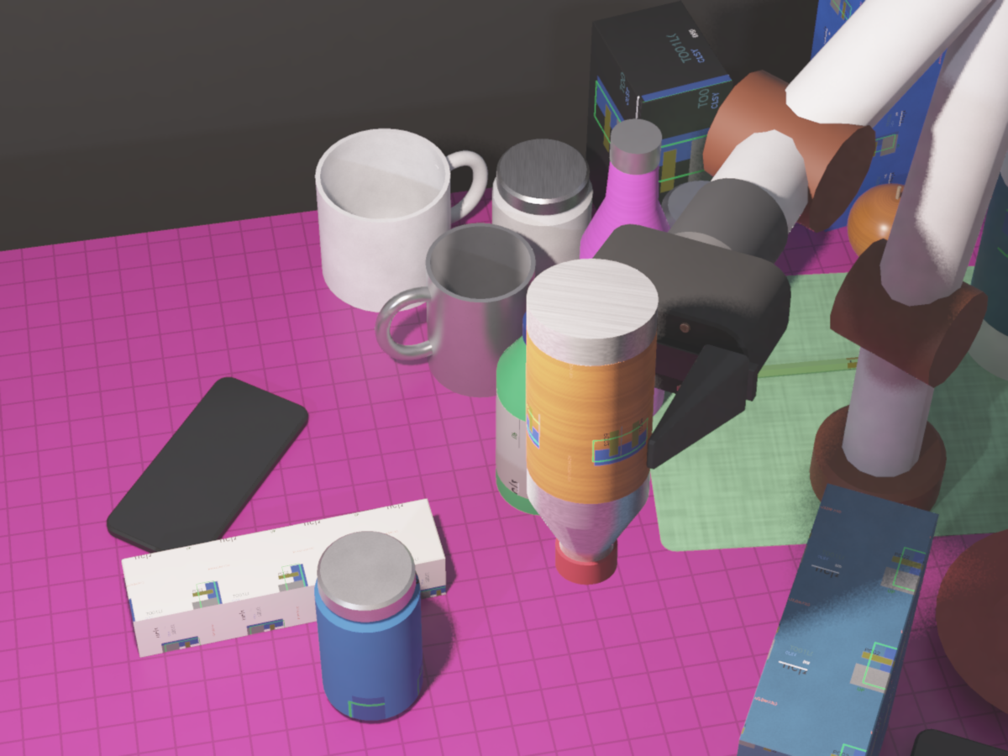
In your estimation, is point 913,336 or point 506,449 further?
point 506,449

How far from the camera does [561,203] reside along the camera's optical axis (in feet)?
5.016

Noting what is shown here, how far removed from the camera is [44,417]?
60.07 inches

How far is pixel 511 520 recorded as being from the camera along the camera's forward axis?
147.3cm

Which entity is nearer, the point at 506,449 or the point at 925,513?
the point at 925,513

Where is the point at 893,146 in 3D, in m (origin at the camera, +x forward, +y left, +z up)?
(1.602, -0.267, 0.159)

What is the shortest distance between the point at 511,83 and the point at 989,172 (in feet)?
2.530

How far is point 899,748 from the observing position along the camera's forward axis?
4.479 feet

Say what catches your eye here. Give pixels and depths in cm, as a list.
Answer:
- bottle (590,407): 102.4 cm
- mug (462,321): 148.7 cm

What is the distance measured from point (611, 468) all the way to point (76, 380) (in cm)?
60.0

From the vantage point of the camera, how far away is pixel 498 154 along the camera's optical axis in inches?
81.11

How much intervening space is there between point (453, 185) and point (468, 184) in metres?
0.014

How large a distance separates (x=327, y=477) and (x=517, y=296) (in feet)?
0.553

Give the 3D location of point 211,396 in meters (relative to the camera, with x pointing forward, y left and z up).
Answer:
(1.528, 0.192, -0.012)

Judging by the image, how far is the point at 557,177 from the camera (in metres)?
1.539

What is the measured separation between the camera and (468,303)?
1.473 m

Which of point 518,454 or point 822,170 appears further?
point 518,454

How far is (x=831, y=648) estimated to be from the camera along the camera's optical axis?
116.3cm
